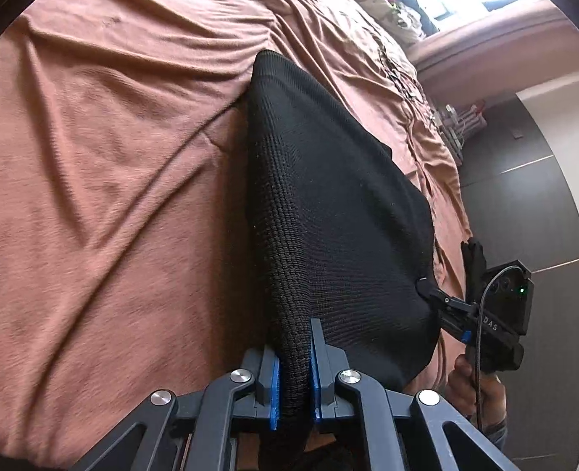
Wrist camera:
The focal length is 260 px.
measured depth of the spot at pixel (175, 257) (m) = 0.139
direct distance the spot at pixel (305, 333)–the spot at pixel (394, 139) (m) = 0.479
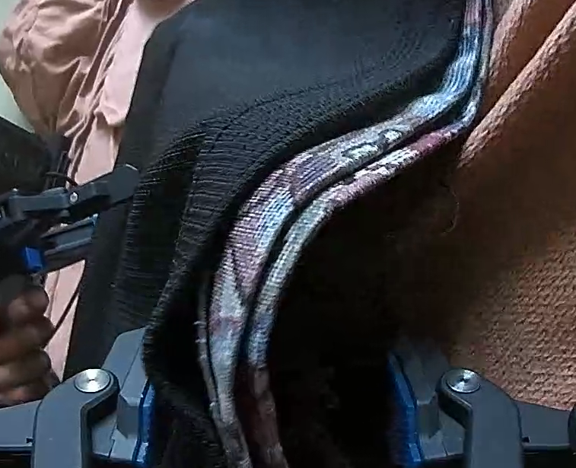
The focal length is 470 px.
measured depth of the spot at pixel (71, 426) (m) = 0.069
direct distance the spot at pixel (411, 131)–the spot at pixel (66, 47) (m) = 0.724
